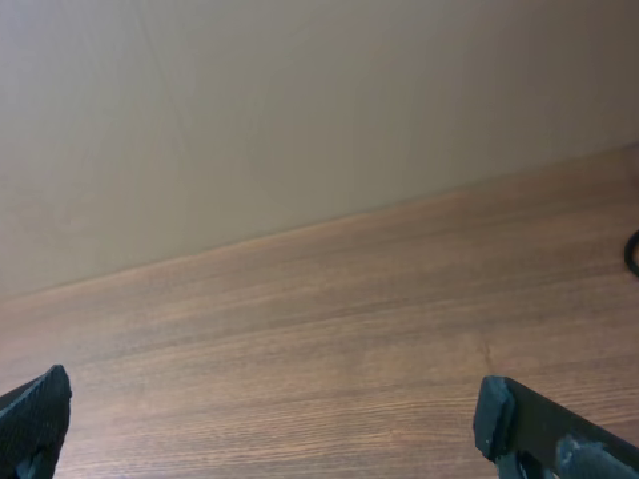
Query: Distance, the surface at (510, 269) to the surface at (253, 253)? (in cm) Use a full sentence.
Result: Going straight from the surface at (510, 269) to the surface at (253, 253) covers 33 centimetres.
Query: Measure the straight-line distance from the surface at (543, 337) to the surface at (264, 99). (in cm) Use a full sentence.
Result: The Euclidean distance from the surface at (543, 337) to the surface at (264, 99) measures 42 centimetres.
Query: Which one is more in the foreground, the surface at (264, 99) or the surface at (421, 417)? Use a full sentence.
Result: Of the surface at (264, 99) and the surface at (421, 417), the lower depth value goes to the surface at (421, 417).
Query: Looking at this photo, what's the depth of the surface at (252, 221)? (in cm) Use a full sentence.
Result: The scene depth at the surface at (252, 221) is 65 centimetres.
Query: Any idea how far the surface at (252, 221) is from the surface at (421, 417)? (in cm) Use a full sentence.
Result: From the surface at (252, 221) to the surface at (421, 417) it is 41 centimetres.
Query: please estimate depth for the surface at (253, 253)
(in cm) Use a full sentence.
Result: The depth of the surface at (253, 253) is 61 centimetres.
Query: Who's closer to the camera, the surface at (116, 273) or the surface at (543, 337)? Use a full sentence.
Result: Between the surface at (116, 273) and the surface at (543, 337), the one that comes first in depth is the surface at (543, 337).
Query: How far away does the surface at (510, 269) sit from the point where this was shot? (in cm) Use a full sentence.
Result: Judging by eye, the surface at (510, 269) is 42 centimetres from the camera.
